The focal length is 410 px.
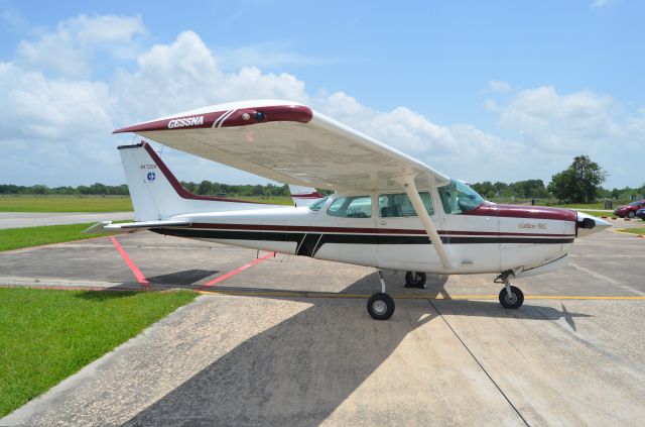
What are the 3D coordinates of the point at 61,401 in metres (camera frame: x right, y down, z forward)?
(-2.22, 1.60, 3.46)

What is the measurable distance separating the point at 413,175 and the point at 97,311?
16.1ft

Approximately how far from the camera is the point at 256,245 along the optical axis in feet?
23.9

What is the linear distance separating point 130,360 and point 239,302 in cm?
250

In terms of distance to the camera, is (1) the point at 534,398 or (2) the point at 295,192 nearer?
(1) the point at 534,398

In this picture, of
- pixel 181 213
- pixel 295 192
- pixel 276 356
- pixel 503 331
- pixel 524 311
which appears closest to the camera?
pixel 276 356

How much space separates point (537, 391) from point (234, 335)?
3378mm

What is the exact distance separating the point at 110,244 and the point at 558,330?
13699 millimetres

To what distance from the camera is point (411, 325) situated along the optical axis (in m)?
5.55

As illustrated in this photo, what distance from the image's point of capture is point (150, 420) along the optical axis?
10.5 ft

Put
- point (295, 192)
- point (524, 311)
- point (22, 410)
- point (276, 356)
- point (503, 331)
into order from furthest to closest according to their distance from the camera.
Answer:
point (295, 192) → point (524, 311) → point (503, 331) → point (276, 356) → point (22, 410)

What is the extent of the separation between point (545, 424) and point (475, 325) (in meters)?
2.44

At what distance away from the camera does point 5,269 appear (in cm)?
938

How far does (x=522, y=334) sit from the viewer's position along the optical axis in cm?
518

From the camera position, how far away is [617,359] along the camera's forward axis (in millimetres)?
4348

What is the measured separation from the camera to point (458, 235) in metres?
6.20

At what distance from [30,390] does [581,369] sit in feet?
17.1

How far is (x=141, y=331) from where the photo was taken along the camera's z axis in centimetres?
519

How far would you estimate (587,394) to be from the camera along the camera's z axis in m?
3.60

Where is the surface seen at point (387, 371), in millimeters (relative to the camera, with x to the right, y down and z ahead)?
(652, 1586, 4062)

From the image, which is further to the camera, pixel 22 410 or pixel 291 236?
pixel 291 236

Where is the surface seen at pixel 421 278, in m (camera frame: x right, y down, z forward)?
(1.92, 1.25, 7.86)

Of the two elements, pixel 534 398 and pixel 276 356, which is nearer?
pixel 534 398
